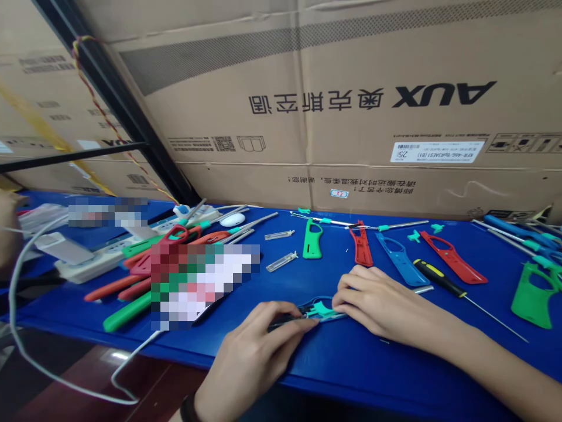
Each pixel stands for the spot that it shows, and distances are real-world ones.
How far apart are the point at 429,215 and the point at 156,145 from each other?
703 mm

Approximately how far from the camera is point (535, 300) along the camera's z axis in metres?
0.206

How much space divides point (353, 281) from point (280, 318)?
12.0 centimetres

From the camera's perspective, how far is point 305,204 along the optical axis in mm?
506

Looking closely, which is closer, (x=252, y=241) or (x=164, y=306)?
(x=164, y=306)

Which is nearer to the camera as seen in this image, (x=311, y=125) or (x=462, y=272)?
(x=462, y=272)

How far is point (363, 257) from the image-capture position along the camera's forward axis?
322 mm

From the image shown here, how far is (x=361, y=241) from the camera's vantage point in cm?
35.8

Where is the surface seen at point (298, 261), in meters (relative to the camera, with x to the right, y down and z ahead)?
(0.035, 0.126, 0.350)

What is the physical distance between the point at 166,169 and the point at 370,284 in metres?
0.583

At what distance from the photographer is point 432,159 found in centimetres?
30.7

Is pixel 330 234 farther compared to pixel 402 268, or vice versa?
pixel 330 234

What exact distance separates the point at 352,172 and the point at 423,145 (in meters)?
0.141

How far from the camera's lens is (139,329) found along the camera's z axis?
0.306m

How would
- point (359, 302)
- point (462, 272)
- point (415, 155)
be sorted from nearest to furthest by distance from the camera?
point (359, 302) → point (462, 272) → point (415, 155)

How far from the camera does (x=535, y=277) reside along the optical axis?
0.764 ft

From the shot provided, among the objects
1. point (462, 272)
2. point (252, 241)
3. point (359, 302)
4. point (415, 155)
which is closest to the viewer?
point (359, 302)

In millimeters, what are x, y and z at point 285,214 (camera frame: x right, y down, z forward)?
(16, 13, 503)

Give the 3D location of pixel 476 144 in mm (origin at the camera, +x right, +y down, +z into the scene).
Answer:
(335, -153, 265)

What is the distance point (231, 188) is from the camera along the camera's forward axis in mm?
560

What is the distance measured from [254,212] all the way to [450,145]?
1.588ft

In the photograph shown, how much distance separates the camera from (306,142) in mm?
382

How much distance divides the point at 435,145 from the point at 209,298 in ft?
1.692
